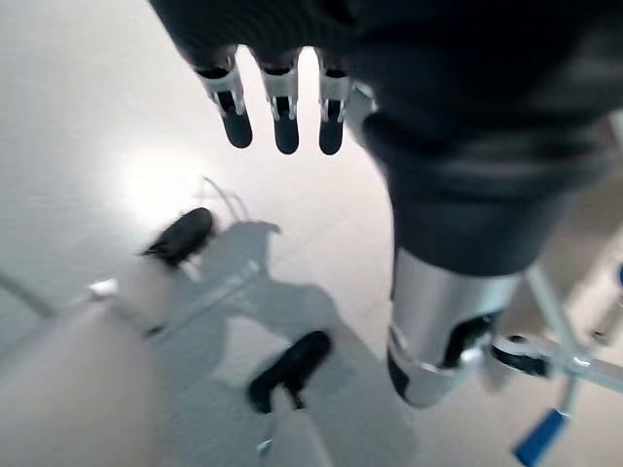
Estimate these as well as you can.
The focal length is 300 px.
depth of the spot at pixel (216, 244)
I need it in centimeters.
62.6 cm.

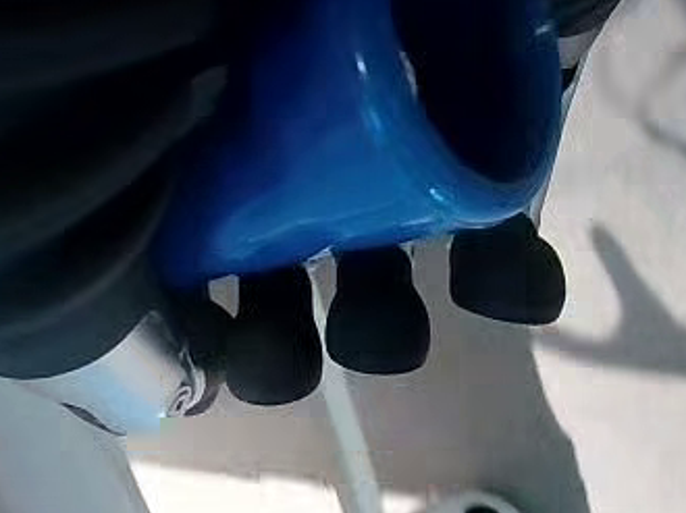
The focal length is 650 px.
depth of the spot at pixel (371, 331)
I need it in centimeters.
13.3 cm.

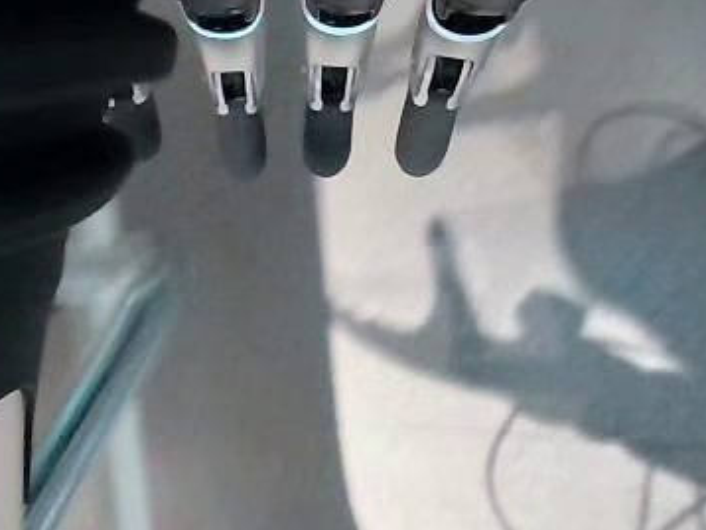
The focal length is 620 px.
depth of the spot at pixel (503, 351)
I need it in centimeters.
51.5 cm.

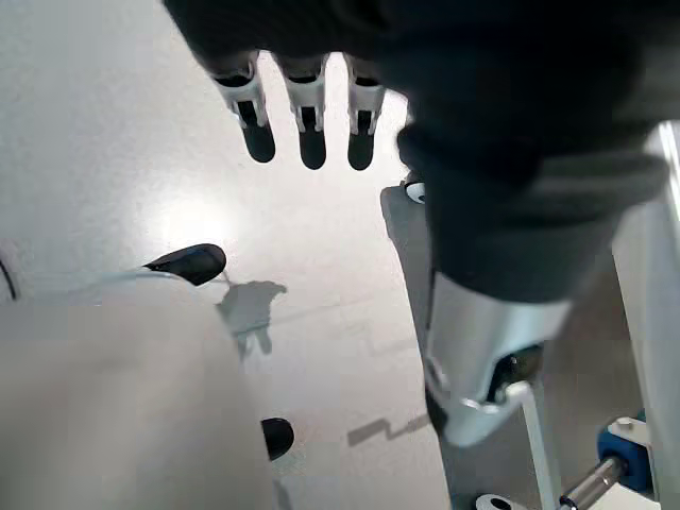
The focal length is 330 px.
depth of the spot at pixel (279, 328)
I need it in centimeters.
61.2 cm.

